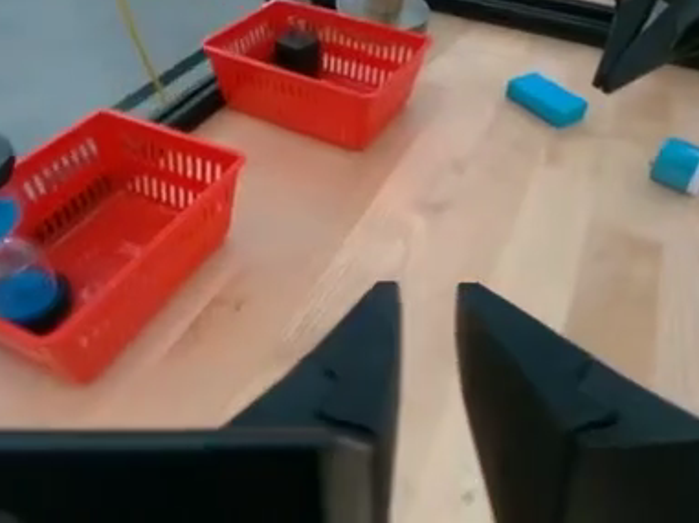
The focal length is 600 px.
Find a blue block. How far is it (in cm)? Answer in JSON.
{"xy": [545, 100], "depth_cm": 49.0}
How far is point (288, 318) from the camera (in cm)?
32.7
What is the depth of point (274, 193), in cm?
40.6
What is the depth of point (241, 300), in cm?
33.4
